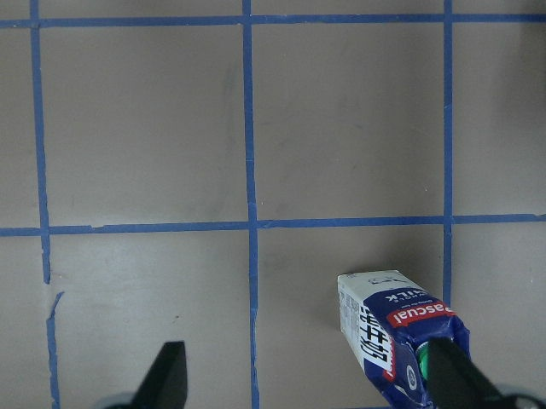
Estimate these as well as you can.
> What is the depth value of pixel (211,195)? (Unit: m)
0.47 m
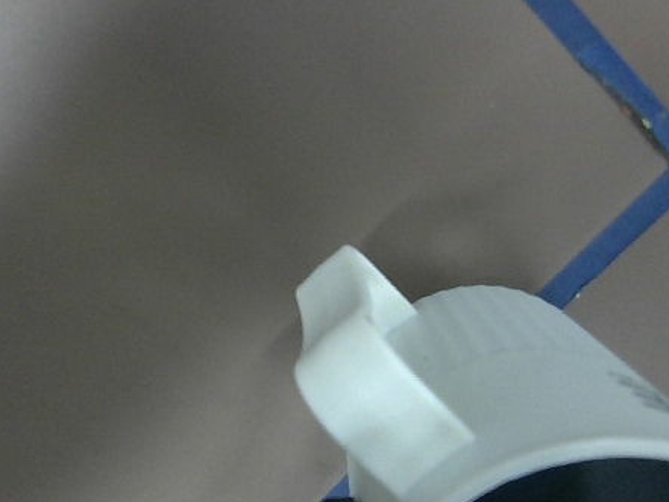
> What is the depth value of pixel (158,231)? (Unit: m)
0.20 m
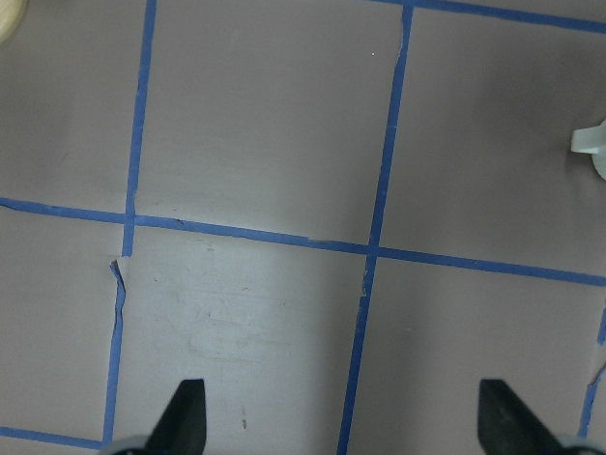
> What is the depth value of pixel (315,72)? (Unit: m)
0.43 m
